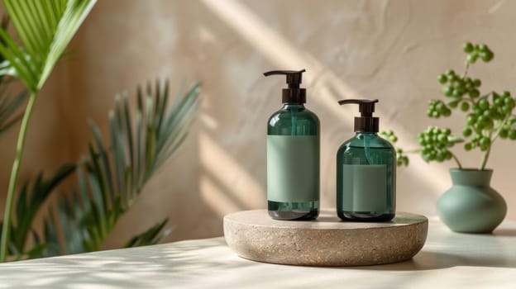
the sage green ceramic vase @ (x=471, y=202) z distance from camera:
1.6 m.
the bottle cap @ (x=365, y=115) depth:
1.3 m.
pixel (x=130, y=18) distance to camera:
2.3 m.
